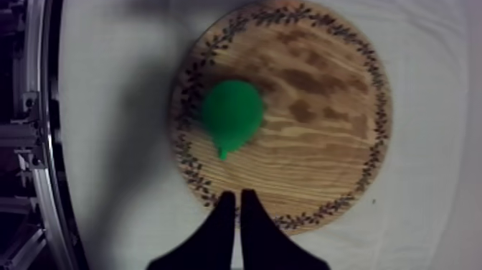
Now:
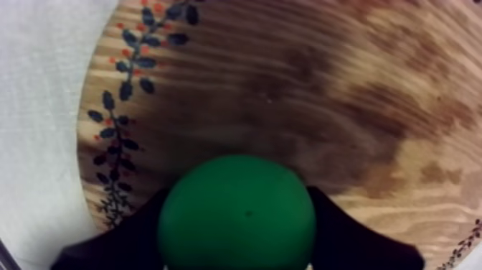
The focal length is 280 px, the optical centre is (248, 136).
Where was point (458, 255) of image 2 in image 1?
[368, 173]
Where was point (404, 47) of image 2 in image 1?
[304, 55]
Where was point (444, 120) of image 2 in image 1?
[328, 86]
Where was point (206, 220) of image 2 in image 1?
[239, 95]
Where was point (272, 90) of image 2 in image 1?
[255, 69]
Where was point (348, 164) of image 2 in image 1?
[286, 102]
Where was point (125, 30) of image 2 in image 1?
[206, 42]
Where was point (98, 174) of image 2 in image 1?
[180, 100]
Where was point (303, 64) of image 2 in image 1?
[265, 60]
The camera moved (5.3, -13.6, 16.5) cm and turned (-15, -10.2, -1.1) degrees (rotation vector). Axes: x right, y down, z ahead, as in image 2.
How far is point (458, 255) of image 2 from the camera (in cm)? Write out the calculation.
Same point in image 1: (368, 173)
Lens distortion: too large to triangulate
Depth by eye ≈ 17.5 cm
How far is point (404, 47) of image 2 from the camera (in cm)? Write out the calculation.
Same point in image 1: (304, 55)
Lens distortion: too large to triangulate
Depth by eye ≈ 10.8 cm
